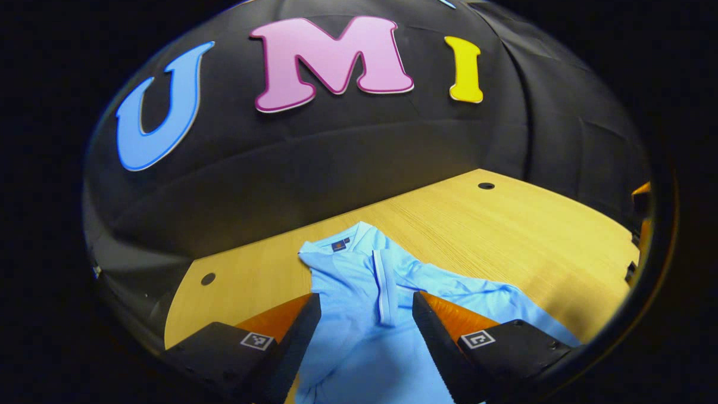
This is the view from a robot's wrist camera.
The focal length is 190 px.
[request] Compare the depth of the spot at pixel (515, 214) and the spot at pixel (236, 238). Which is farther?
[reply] the spot at pixel (236, 238)
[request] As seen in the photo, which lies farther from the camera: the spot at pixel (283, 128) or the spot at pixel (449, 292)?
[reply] the spot at pixel (283, 128)
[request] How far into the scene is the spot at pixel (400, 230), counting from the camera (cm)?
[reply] approx. 37.5cm
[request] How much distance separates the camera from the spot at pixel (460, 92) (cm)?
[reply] approx. 39.4cm
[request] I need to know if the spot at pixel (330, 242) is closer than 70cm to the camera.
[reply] yes
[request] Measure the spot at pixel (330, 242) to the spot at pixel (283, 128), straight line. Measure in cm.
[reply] approx. 28.4cm
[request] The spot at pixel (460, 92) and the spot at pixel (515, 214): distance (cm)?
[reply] approx. 39.3cm
